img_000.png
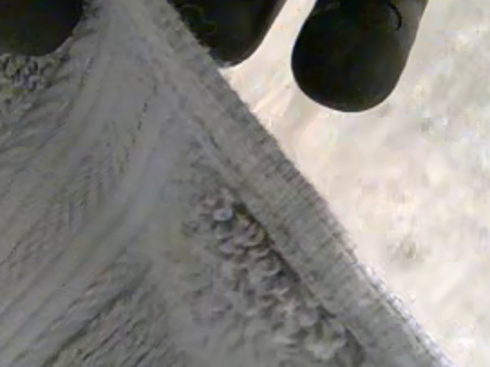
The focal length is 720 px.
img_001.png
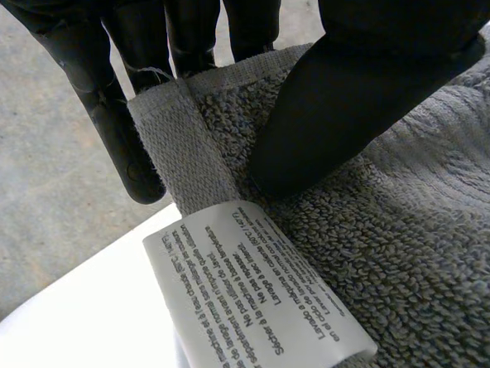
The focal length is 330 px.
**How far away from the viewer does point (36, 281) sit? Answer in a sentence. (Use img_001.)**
That's 46.1 centimetres.

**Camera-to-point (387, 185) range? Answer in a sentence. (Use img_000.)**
The depth is 72.1 centimetres.

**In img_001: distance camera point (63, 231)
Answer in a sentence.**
The camera is 46.7 centimetres from point (63, 231).

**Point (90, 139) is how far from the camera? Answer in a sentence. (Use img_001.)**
The depth is 46.1 centimetres.

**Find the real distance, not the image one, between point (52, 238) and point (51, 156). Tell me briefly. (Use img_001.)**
Looks like 11.8 centimetres.

